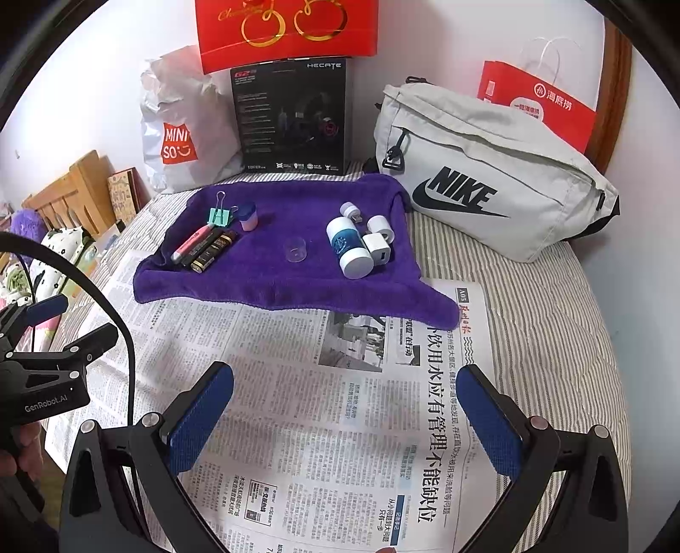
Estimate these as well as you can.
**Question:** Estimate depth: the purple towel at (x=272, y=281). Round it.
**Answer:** 0.25 m.

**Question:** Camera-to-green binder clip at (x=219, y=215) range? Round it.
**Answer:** 0.36 m.

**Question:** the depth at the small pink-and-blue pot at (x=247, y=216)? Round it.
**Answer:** 0.33 m.

